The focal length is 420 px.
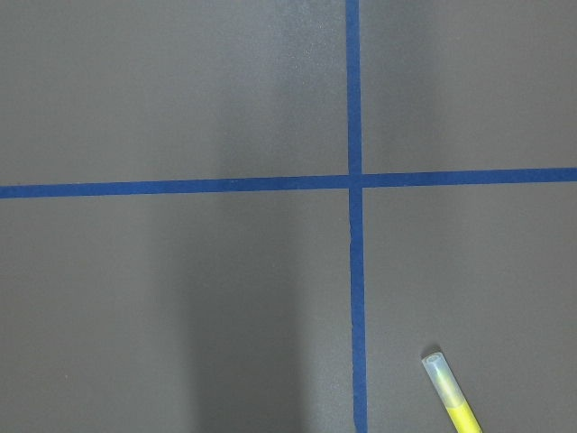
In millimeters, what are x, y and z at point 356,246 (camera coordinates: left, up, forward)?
(-51, -24, 311)

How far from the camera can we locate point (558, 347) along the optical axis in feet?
0.973

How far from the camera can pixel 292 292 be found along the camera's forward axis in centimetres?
31.5

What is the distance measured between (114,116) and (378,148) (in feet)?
0.679

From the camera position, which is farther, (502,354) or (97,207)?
(97,207)

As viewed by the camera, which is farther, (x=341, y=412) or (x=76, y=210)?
(x=76, y=210)

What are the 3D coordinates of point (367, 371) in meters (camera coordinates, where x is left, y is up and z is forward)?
(-0.059, -0.116, 0.310)

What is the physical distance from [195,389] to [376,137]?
0.237 metres

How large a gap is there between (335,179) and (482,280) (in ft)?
0.426

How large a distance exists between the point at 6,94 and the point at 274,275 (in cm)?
26.4

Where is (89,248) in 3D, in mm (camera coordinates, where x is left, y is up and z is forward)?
(158, -27, 331)

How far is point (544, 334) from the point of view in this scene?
298 millimetres

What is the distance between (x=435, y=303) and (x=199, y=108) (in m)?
0.231

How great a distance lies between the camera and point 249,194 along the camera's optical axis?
12.55 inches

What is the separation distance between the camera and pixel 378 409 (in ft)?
1.013

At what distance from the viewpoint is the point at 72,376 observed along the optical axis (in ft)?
1.089

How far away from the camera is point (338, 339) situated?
0.312 metres

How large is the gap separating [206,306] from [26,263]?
0.153 metres

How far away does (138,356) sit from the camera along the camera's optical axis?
32.7 centimetres

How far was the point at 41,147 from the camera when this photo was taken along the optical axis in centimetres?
33.5

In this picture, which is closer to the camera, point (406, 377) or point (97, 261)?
point (406, 377)
